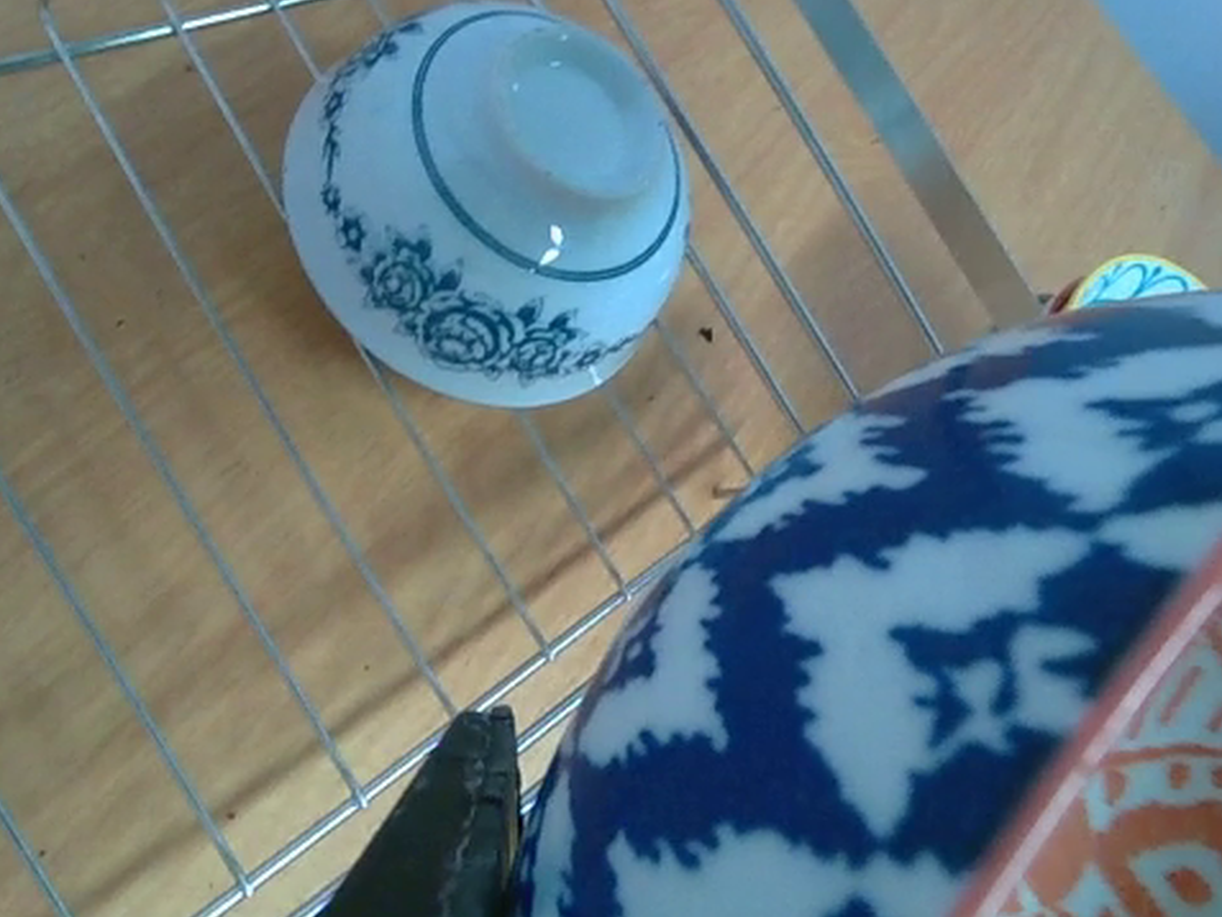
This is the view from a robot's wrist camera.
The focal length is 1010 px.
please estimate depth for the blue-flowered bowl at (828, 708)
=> 52 millimetres
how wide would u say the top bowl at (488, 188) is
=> 100 millimetres
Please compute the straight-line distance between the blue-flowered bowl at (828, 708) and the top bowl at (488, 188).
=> 200 millimetres
